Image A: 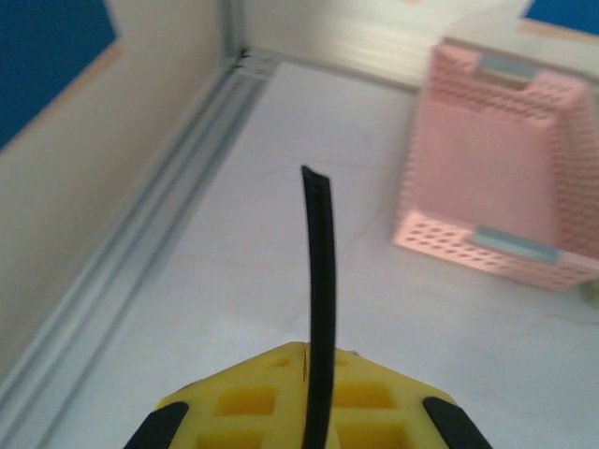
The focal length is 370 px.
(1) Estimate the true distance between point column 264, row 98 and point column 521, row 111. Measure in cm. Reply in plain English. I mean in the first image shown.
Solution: A string stretched from point column 264, row 98 to point column 521, row 111 would measure 37.1 cm.
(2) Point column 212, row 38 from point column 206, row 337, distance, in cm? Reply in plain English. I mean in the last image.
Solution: As the crow flies, point column 212, row 38 to point column 206, row 337 is 43.9 cm.
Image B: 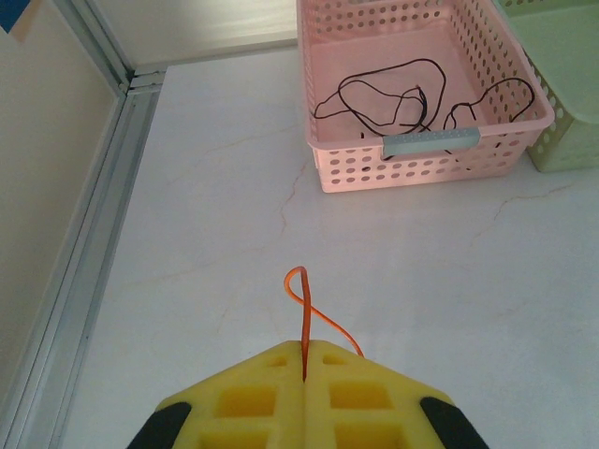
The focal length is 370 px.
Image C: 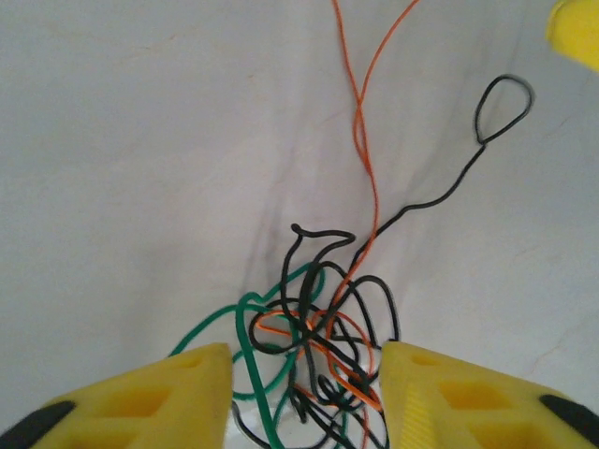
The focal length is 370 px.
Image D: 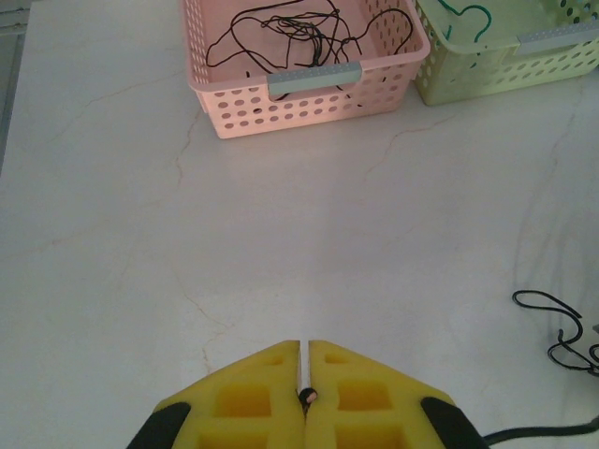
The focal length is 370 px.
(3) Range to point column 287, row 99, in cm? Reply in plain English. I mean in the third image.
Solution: By my estimate, point column 287, row 99 is 19.8 cm from the camera.
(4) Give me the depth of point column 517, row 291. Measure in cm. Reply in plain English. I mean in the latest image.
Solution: Point column 517, row 291 appears at a camera distance of 30.9 cm.
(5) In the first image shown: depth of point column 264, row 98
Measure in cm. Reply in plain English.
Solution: Point column 264, row 98 has a depth from the camera of 52.5 cm.
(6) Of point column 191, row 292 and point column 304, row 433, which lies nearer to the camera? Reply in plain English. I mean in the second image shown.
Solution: From the camera's viewpoint, the closer of point column 191, row 292 and point column 304, row 433 is point column 304, row 433.
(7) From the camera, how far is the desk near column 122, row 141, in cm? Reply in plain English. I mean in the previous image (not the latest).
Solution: The depth of the desk near column 122, row 141 is 17.0 cm.
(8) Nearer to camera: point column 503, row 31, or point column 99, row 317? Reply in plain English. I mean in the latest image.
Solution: Measured from the camera, the closer of point column 503, row 31 and point column 99, row 317 is point column 99, row 317.
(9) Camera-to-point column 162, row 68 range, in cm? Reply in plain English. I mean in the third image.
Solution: Point column 162, row 68 has a depth from the camera of 17.9 cm.
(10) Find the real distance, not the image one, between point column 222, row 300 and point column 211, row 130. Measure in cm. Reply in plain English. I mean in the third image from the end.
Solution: The segment joining point column 222, row 300 and point column 211, row 130 has a length of 22.9 cm.
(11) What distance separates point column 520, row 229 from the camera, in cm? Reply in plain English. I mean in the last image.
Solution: The depth of point column 520, row 229 is 33.2 cm.
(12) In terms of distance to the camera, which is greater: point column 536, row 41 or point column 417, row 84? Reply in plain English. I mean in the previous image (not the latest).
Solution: Out of point column 536, row 41 and point column 417, row 84, the one further from the camera is point column 536, row 41.
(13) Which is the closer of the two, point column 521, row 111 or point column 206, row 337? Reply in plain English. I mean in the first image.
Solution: Of point column 206, row 337 and point column 521, row 111, the one nearer the lens is point column 206, row 337.
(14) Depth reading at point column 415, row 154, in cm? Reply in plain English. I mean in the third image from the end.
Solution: Point column 415, row 154 appears at a camera distance of 32.9 cm.
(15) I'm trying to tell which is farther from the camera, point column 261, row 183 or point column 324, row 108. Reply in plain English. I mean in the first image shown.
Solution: Of point column 261, row 183 and point column 324, row 108, the one farther from the camera is point column 324, row 108.
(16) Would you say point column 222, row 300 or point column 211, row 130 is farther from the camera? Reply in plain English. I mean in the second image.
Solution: Ranking point column 222, row 300 and point column 211, row 130 by depth, the farther comes out as point column 211, row 130.
